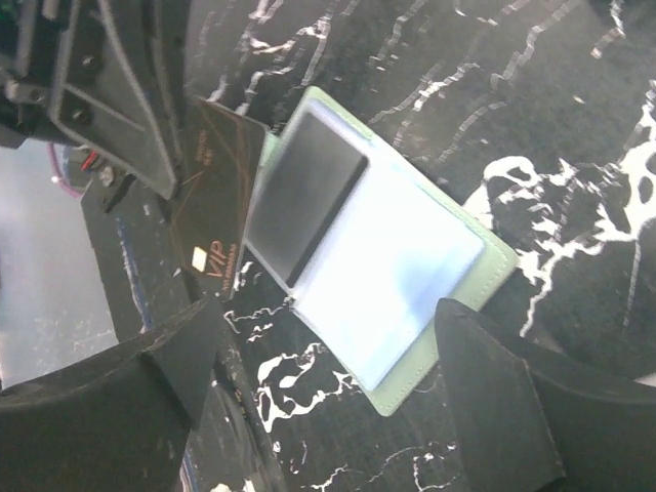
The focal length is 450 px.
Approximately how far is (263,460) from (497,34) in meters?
0.273

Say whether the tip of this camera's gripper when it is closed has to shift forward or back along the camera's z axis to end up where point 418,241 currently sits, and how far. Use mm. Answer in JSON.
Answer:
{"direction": "forward", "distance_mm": 53}

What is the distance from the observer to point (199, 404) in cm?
12.6

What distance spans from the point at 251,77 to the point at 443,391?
233 mm

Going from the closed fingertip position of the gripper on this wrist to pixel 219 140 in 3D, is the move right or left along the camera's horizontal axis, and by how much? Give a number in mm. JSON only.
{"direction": "left", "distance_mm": 42}

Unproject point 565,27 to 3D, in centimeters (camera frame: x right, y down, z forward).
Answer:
(9.5, -8.7, 17.6)

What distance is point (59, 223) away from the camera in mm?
527

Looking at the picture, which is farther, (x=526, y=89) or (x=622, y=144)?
(x=526, y=89)

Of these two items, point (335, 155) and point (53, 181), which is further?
point (53, 181)

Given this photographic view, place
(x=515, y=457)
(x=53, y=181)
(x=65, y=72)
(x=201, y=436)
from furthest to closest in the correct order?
(x=53, y=181) → (x=201, y=436) → (x=65, y=72) → (x=515, y=457)

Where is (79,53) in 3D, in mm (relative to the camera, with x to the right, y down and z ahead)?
(-124, -96, 221)

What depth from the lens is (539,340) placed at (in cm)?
17.7

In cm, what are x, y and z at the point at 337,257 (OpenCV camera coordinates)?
(0.5, 0.6, 23.2)

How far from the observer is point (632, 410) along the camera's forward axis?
52 millimetres

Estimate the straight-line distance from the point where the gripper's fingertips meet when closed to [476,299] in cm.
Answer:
7.8

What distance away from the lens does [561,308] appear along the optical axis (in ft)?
0.564

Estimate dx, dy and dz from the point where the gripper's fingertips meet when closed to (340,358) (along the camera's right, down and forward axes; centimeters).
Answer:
(1.3, 3.9, 8.1)

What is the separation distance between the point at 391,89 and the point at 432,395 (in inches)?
6.01

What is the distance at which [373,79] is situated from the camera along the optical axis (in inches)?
9.32

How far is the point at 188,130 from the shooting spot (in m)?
0.218

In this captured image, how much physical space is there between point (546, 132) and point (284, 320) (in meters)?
0.175

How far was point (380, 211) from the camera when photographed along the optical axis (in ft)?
0.709

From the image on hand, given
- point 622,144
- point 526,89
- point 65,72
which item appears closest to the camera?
point 622,144

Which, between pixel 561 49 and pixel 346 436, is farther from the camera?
pixel 346 436

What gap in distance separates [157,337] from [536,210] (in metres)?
0.150

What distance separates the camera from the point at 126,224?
1.371ft

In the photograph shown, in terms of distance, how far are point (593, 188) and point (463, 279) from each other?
0.198ft
